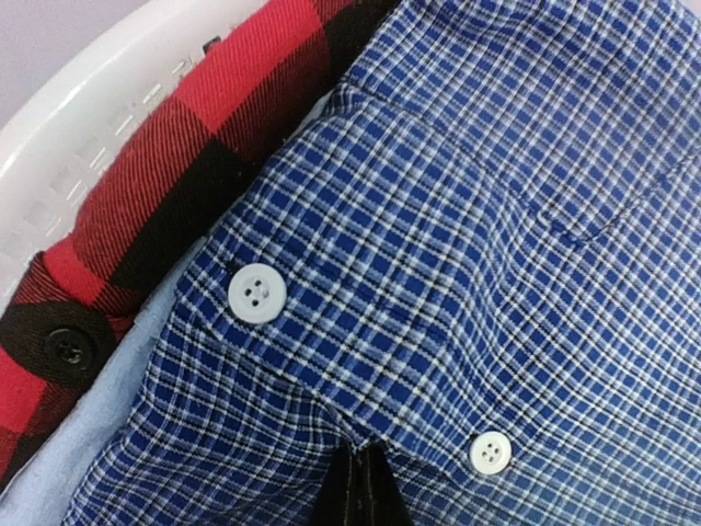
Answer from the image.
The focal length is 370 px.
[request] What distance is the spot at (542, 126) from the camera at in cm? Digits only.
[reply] 9.5
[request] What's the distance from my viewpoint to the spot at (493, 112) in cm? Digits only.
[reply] 9.6
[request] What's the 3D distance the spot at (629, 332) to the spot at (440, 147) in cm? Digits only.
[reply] 8.1
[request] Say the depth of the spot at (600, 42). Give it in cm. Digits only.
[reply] 8.0
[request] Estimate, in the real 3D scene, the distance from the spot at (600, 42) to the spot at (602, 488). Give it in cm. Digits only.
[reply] 14.0
